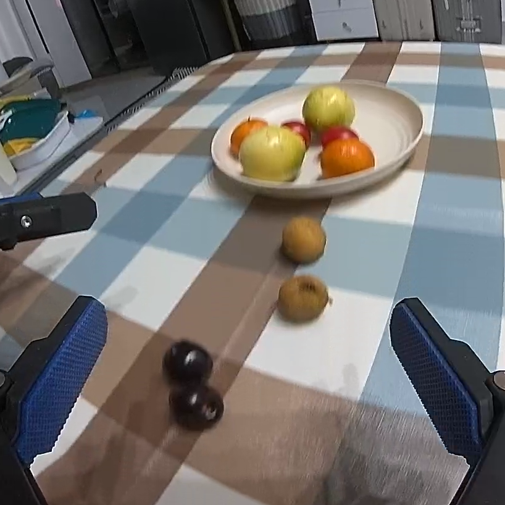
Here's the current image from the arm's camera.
Is the small brown fruit seen at (304,240) too wide for fingers limited to a 0.01 metres opening?
yes

Relative to the small brown fruit seen at (304,240), is the plate seen at (389,117) up or down in the image?
up

If the robot picked up the small brown fruit seen at (304,240), would it need to carry it left or right to reach the plate seen at (389,117)?
right

The plate seen at (389,117) stays put; to reach it, must the small brown fruit seen at (304,240) move farther from the camera or closer to it?
farther

